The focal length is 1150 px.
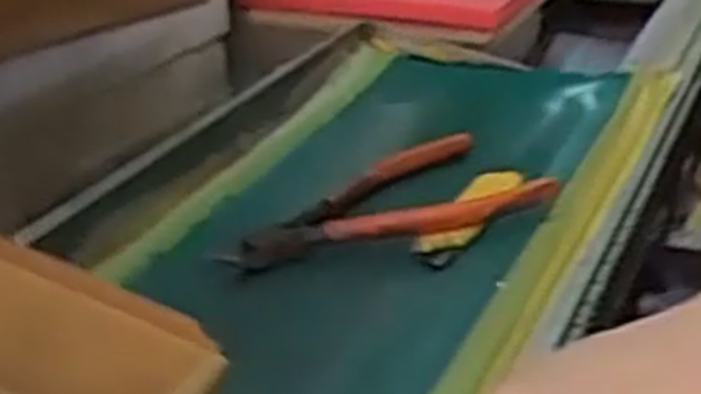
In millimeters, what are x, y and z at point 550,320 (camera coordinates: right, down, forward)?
(75, 46, 431)

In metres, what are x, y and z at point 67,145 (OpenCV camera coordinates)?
(-0.167, -0.030, 0.698)

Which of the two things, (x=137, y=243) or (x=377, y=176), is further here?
(x=377, y=176)

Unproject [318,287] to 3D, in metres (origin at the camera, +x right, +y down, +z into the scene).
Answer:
(-0.013, 0.037, 0.474)

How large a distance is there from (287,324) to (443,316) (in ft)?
0.20

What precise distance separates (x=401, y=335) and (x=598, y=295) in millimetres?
97

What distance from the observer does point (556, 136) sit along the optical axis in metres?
0.61

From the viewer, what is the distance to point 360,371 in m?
0.41

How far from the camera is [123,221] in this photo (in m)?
0.51

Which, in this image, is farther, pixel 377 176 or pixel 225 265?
pixel 377 176

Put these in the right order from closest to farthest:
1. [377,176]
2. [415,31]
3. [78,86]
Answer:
[377,176], [78,86], [415,31]

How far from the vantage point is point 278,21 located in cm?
82.8

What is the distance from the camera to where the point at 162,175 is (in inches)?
21.30

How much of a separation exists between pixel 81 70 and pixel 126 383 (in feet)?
1.13

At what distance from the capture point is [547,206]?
49.9 cm

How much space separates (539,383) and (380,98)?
0.47 m

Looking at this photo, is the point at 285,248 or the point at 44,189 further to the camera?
the point at 44,189

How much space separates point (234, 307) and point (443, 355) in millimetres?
89

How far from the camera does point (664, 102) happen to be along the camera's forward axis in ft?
2.16

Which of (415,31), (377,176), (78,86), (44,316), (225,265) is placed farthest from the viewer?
(415,31)

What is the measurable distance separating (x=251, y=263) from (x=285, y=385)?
91 mm

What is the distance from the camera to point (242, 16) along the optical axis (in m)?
0.83

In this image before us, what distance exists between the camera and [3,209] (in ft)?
2.23
